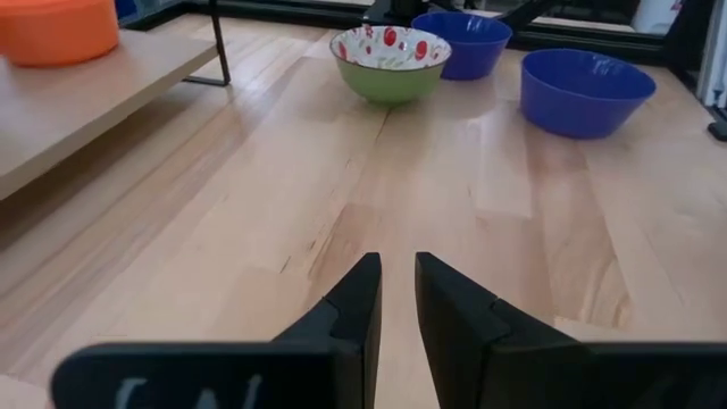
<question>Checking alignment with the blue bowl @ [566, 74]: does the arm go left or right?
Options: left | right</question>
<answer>right</answer>
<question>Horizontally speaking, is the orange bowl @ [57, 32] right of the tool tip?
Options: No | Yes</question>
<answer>No</answer>
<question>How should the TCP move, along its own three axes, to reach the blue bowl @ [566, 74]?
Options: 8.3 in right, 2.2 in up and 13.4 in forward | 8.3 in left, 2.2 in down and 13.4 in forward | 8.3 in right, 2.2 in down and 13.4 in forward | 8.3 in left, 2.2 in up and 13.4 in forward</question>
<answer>8.3 in right, 2.2 in up and 13.4 in forward</answer>
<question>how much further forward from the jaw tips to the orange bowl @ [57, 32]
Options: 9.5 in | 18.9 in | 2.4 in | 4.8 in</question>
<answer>9.5 in</answer>
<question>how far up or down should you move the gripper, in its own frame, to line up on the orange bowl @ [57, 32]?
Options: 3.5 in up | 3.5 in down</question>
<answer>3.5 in up</answer>
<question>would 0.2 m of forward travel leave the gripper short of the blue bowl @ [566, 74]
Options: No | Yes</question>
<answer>Yes</answer>
